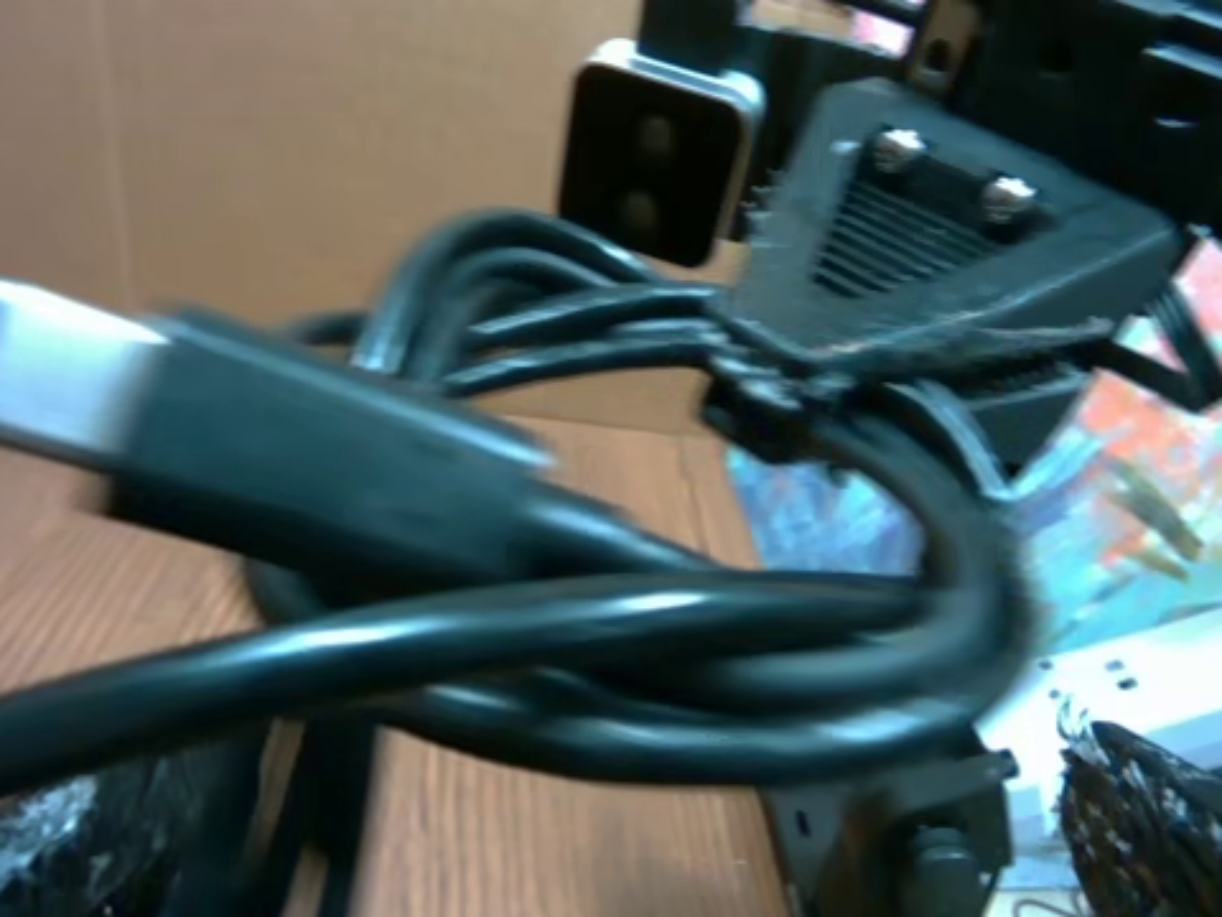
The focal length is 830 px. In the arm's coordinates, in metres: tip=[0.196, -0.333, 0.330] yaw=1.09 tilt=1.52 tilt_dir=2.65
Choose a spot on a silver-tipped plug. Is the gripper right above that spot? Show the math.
Silver-tipped plug: pixel (31, 383)
Spot straight below the gripper: below the picture
Gap right in the picture ~ -0.057 m
Gap up in the picture ~ -0.008 m (measured in the arm's xy plane; from this camera angle, the point appears above the landing spot)
Picture right, in the arm's axes = (cos(yaw), sin(yaw)) = (cos(1.09), sin(1.09)) = (0.462, 0.887)
Picture up, in the arm's axes = (-sin(yaw), cos(yaw)) = (-0.887, 0.462)
Move = gap right * picture right + gap up * picture up = -0.057 * (0.462, 0.887) + (-0.008) * (-0.887, 0.462) = (-0.019, -0.054) m
Goal = tip + move = (0.196, -0.333) + (-0.019, -0.054) = (0.177, -0.387) m
Length of the move = sqrt((-0.019)**2 + (-0.054)**2) = 0.057 m
Lined up (within 0.02 m)? 0.057 >= 0.02, so no
